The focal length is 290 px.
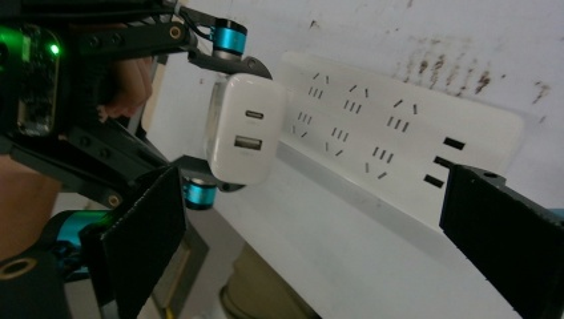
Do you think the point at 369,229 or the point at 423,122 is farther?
the point at 369,229

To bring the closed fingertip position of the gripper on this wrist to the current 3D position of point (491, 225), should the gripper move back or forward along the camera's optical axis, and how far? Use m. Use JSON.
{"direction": "back", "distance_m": 0.034}

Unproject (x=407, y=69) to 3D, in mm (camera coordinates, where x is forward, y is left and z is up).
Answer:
(243, -107, 76)

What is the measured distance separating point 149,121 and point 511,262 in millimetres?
571

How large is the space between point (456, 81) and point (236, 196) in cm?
26.2

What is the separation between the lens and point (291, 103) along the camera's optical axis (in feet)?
0.93

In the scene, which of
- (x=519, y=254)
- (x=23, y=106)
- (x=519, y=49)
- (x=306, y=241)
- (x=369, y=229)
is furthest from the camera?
(x=306, y=241)

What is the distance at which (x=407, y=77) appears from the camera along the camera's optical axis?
0.796 feet

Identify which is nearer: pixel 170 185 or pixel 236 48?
pixel 170 185

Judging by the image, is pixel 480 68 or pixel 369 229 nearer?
pixel 480 68

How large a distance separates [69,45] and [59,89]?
0.02 m

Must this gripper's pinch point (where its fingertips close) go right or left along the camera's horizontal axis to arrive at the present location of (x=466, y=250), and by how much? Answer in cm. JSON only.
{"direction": "right", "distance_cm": 4.8}

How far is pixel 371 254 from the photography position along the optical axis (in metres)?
0.25

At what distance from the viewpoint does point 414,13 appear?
0.24 metres

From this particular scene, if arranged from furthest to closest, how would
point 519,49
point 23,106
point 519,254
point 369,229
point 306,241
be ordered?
point 306,241 → point 369,229 → point 519,49 → point 23,106 → point 519,254

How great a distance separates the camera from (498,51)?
8.01 inches

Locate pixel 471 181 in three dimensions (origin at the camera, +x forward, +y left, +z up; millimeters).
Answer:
(86, -57, -7)

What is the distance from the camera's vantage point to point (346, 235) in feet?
0.86

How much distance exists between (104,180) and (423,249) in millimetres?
219

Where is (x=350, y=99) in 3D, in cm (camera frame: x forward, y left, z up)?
(24.4, -5.8, 5.1)

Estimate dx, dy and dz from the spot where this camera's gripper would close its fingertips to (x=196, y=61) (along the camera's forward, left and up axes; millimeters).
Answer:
(19, 48, 51)

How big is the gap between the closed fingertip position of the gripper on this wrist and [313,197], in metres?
0.18

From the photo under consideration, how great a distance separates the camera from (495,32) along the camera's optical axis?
206mm

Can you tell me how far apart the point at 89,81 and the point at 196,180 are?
0.231 feet

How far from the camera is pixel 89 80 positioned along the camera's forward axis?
0.14 metres

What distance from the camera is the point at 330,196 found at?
0.913 feet

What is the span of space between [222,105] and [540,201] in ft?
0.66
